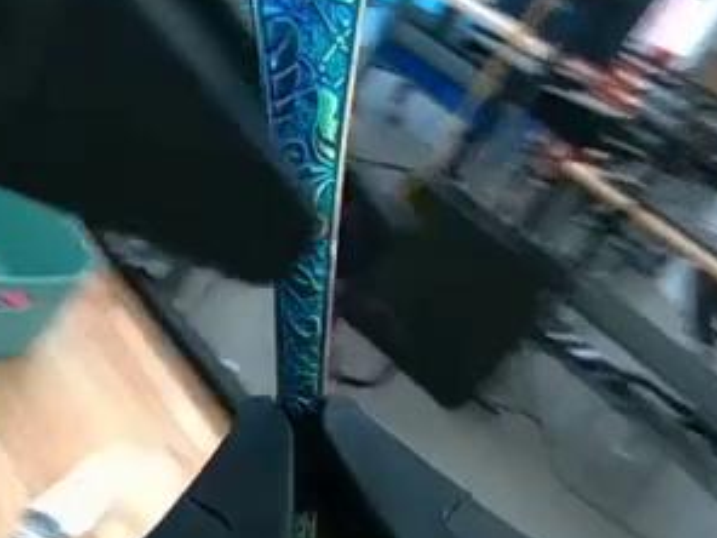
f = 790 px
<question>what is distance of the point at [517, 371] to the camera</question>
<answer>322.7 cm</answer>
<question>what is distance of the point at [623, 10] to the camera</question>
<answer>285.0 cm</answer>
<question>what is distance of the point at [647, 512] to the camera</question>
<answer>289.4 cm</answer>
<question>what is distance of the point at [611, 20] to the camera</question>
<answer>287.3 cm</answer>
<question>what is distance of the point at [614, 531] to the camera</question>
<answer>264.8 cm</answer>
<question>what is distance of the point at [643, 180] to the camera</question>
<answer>300.0 cm</answer>
